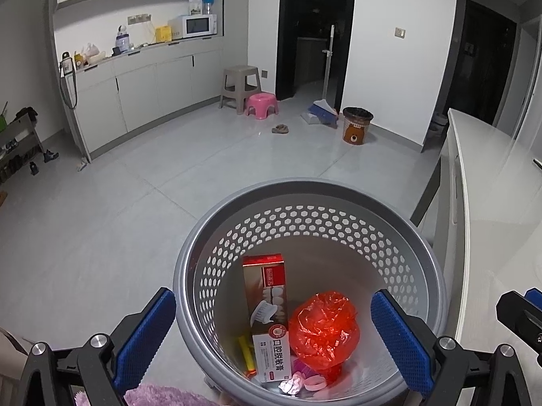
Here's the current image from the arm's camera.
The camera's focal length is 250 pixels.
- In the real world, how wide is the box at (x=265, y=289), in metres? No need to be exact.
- About 0.05 m, judging by the image.
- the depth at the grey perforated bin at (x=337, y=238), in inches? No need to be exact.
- Maybe 14 in.
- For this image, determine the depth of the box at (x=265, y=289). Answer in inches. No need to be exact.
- Depth: 12 in.
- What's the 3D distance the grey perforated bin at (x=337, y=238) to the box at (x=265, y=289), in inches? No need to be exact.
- Best guess: 5 in.
